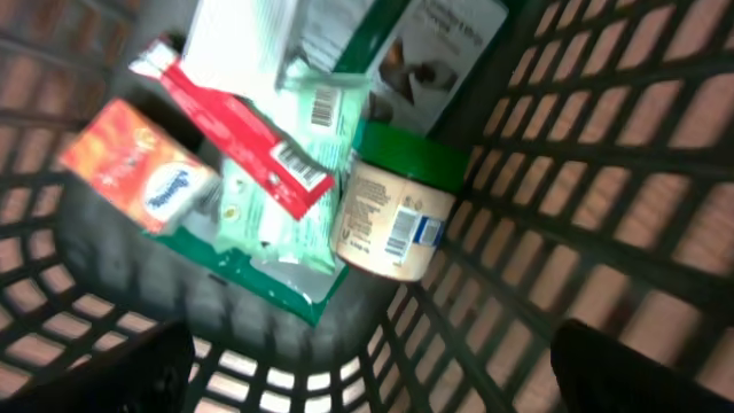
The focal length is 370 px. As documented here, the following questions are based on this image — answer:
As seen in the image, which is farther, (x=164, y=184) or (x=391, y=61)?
(x=391, y=61)

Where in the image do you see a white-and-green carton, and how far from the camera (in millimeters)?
[424,52], 245 millimeters

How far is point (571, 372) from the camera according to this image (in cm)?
8.7

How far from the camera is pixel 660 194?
4.48 inches

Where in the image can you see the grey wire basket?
(596,172)

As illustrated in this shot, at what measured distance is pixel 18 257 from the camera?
21.4cm

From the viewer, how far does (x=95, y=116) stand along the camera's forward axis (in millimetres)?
227

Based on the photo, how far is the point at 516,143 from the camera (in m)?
0.206

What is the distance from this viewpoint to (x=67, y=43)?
185 mm

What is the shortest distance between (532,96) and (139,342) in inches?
8.49

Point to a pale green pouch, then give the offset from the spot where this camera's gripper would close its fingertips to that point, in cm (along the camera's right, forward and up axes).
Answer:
[275,218], offset (-5.9, 14.2, 2.6)

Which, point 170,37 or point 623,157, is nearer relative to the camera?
point 623,157

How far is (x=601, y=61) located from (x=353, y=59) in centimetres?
14.1

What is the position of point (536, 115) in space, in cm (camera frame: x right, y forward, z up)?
(9.0, 20.1, 5.0)

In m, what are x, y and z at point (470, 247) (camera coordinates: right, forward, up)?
(0.056, 0.205, -0.022)

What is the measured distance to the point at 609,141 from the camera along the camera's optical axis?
0.142 metres

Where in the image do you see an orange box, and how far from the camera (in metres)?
(139, 172), 0.215 metres

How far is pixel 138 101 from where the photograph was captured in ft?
0.782

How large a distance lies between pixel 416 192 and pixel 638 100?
106 mm

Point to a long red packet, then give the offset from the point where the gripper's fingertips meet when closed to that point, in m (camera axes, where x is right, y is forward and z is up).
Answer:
(248, 131), offset (-0.072, 0.129, 0.079)

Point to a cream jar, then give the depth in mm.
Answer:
(395, 212), 208 mm

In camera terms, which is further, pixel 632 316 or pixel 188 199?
pixel 188 199

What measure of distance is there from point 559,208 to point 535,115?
0.234ft
